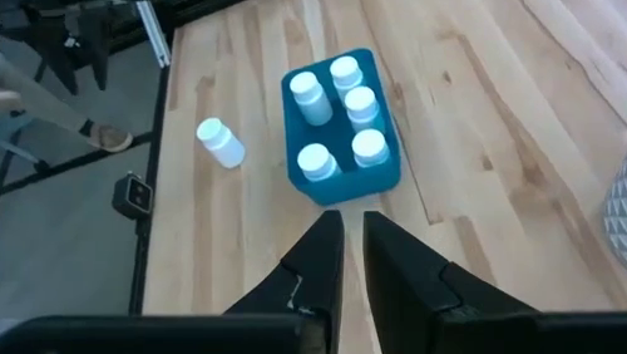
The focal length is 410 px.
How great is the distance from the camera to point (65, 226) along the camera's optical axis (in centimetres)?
184.7

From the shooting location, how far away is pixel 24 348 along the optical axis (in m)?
0.035

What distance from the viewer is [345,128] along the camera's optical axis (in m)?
0.547

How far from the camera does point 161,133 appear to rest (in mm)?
673

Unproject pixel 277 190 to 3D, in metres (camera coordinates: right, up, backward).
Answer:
(-0.046, -0.017, -0.535)

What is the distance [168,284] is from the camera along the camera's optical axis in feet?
1.695

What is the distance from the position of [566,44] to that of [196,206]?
52.9 cm

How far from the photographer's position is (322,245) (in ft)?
0.271

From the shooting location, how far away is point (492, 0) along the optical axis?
581 mm

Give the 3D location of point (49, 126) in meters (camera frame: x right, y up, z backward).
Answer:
(-1.492, 0.288, -2.308)

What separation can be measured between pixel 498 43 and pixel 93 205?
72.43 inches

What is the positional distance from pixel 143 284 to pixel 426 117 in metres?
0.422

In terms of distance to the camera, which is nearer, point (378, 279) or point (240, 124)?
point (378, 279)

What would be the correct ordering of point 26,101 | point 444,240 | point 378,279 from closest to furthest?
1. point 378,279
2. point 444,240
3. point 26,101

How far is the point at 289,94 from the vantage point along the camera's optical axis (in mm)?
533

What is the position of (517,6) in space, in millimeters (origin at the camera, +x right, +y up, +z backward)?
(288, 240, -558)

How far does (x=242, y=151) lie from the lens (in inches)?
22.69

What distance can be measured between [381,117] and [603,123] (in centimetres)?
24.1

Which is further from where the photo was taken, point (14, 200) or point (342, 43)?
point (14, 200)

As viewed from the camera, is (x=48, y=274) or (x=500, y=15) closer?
(x=500, y=15)

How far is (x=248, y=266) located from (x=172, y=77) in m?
0.425

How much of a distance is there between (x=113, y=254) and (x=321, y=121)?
1435 mm

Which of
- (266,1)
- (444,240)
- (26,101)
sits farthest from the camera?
(26,101)
